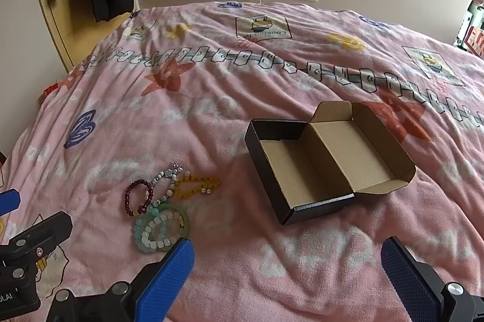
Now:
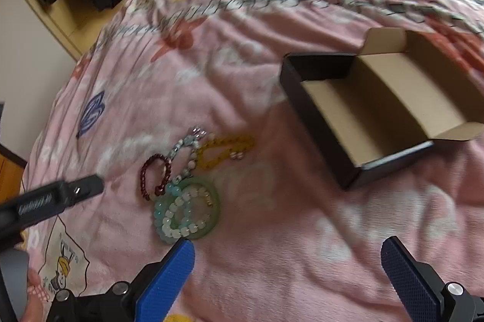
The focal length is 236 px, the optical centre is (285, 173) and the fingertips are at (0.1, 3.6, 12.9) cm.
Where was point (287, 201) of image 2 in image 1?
[241, 229]
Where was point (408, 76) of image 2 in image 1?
[348, 141]
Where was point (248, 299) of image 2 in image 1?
[206, 299]
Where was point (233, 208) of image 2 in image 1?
[199, 231]
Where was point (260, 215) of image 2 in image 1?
[220, 238]
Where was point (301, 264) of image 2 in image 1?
[248, 275]
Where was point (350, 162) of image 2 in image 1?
[287, 204]
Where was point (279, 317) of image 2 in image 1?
[229, 315]
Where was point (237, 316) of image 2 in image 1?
[196, 312]
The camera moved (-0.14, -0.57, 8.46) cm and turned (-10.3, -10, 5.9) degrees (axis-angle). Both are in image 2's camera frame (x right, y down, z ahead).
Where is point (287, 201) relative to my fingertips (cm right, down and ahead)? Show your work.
Match in image 1: (241, 229)
Lens distortion: too large to triangulate
Depth by eye ≈ 23.7 cm
Right of the camera = (x − centre x) × depth ÷ focal length = (287 − 285) × 23.7 ÷ 236 = 0.2 cm
Down from the camera = (y − centre y) × depth ÷ focal length = (201 − 173) × 23.7 ÷ 236 = 2.8 cm
From the fingertips = (right, down, depth) − fingertips = (0.2, 2.8, 23.7) − (0.1, 3.6, 12.9) = (0.1, -0.8, 10.8) cm
Between the fingers? no
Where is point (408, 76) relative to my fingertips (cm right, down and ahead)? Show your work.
Match in image 1: (348, 141)
Lens distortion: too large to triangulate
Depth by eye ≈ 24.6 cm
Right of the camera ≈ 15.3 cm
Down from the camera ≈ -12.0 cm
From the fingertips = (right, down, depth) − fingertips = (15.3, -12.0, 24.6) − (0.1, 3.6, 12.9) = (15.2, -15.6, 11.7) cm
Between the fingers? no
